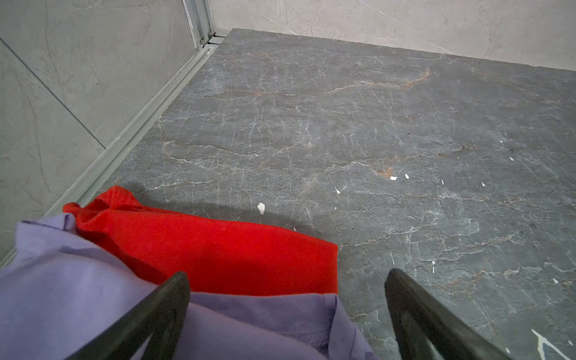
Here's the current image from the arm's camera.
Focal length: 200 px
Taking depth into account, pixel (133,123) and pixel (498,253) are 44.2 centimeters apart.
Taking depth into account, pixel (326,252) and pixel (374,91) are 23.6 centimeters apart.
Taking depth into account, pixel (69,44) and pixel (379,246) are 36.2 centimeters apart.
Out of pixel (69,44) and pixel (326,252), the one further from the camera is pixel (69,44).
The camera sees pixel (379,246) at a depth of 16.1 centimeters.
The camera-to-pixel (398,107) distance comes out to 26.2 centimeters.
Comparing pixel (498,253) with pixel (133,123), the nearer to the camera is pixel (498,253).
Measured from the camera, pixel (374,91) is 28.3 centimeters away.
